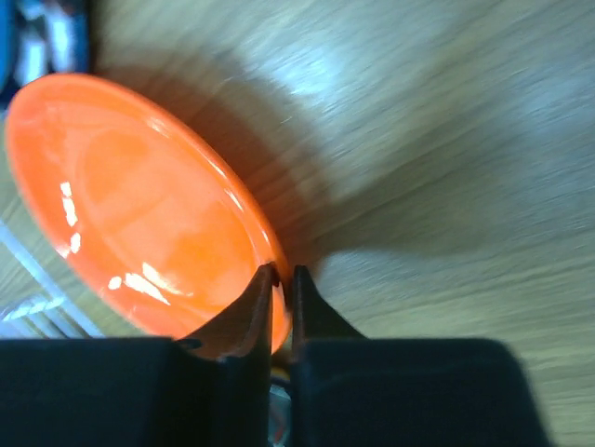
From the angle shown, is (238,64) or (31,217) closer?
(238,64)

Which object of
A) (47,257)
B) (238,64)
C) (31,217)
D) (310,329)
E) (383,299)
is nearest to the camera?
(310,329)

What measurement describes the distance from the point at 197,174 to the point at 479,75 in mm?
103

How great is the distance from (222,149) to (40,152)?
0.303ft

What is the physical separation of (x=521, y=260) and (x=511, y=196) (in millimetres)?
24

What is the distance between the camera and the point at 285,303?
144 millimetres

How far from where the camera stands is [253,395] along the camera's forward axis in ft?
0.22

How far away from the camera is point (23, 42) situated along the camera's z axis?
0.406ft

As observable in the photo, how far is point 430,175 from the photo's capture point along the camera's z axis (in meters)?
0.12

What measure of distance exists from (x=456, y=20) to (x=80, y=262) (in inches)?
8.35

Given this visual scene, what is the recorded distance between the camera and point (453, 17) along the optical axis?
0.09 m

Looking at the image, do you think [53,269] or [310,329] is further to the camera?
[53,269]

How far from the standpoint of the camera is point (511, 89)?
0.10 meters

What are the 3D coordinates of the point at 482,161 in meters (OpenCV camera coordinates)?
(0.055, -0.019, 0.109)

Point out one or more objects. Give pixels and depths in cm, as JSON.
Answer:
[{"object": "orange plate", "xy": [139, 205], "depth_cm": 17.1}]

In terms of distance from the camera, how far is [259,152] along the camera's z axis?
0.14m

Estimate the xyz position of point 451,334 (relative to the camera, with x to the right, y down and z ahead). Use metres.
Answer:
(0.063, 0.045, 0.150)

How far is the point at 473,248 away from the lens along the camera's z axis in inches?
4.92
